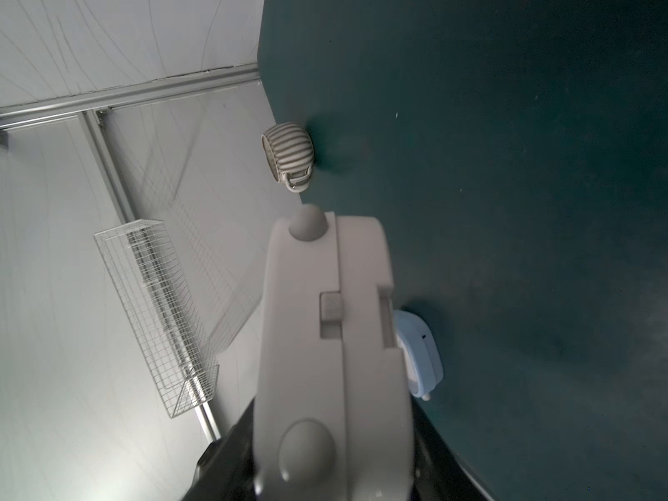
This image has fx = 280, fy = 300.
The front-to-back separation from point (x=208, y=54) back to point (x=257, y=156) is 127 mm.
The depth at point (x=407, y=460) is 69 mm.
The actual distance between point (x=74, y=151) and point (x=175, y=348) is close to 470 mm.
